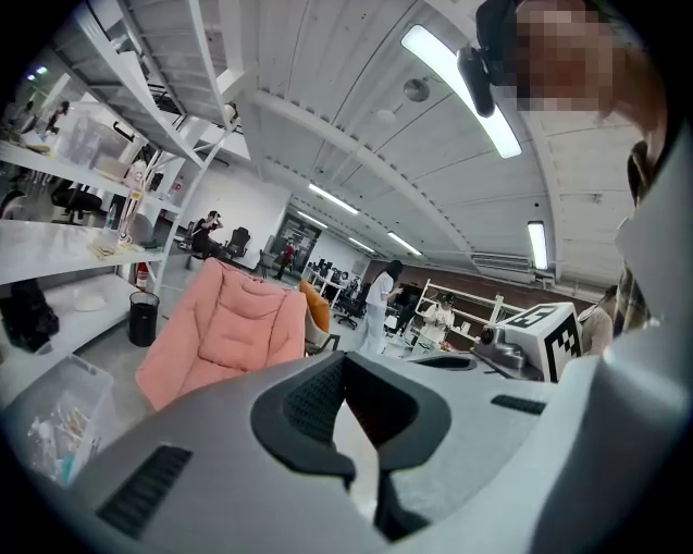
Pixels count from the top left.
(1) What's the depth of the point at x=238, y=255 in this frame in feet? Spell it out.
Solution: thirteen feet
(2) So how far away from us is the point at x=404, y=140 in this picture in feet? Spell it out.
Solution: five feet
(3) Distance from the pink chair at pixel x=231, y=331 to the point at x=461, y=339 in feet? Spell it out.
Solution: fourteen feet
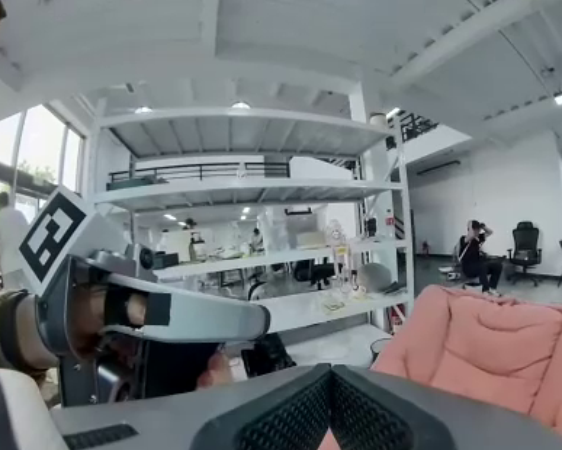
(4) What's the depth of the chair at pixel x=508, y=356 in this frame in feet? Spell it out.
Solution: one foot
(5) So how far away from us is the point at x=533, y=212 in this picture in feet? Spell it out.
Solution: eight feet
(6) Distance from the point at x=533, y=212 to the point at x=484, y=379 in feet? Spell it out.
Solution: fourteen feet
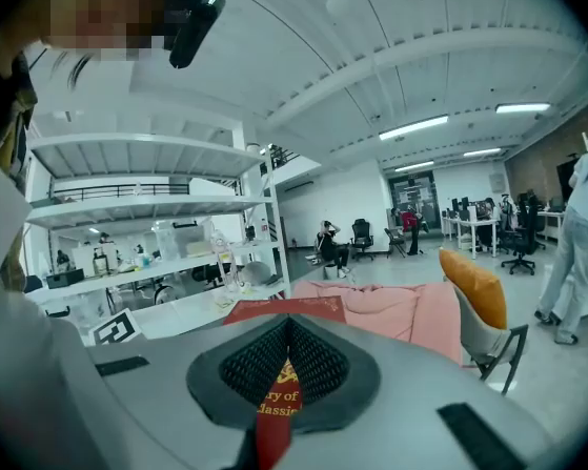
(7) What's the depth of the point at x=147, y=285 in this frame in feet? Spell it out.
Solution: nine feet
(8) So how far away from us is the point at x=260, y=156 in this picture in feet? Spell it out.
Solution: five feet
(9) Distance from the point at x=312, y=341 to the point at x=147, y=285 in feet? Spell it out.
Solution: fourteen feet
